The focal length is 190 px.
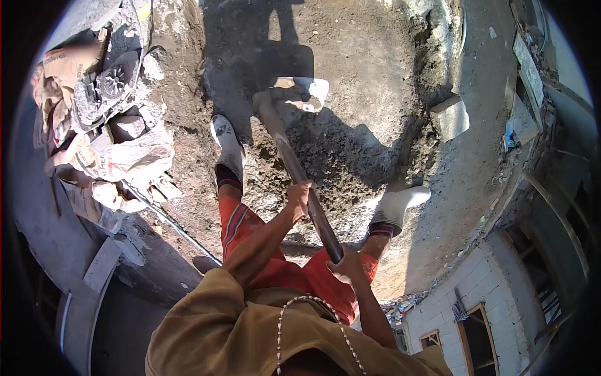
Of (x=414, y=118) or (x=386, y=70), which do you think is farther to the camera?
(x=414, y=118)

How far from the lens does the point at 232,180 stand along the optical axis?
0.665 meters

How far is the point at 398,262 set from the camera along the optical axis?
163.3 cm

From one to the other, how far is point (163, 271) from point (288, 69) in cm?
205.0

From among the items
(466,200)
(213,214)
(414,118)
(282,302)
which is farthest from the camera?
(466,200)

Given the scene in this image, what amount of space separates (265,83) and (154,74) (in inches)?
17.93

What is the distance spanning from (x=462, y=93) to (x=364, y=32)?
0.654m

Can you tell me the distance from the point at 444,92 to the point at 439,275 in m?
2.472

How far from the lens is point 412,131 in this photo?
0.801 m

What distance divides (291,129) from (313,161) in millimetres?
174

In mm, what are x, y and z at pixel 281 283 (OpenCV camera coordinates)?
(-76, 282, 508)

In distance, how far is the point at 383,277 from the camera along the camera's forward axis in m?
1.819

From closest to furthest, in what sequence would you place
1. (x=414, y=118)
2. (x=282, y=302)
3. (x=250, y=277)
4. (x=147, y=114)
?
(x=250, y=277) < (x=282, y=302) < (x=147, y=114) < (x=414, y=118)

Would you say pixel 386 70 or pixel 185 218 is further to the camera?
pixel 185 218

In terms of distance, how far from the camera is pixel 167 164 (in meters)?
0.691

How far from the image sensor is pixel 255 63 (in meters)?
0.653

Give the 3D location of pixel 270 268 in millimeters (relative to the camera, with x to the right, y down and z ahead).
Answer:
(-106, 234, 509)

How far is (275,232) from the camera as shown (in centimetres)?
40.3

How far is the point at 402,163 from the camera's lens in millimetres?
898

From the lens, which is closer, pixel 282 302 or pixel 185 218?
pixel 282 302

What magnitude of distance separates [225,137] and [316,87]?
1.417 ft

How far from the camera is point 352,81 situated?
729 mm

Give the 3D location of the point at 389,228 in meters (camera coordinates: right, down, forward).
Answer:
(0.353, 0.182, 0.776)
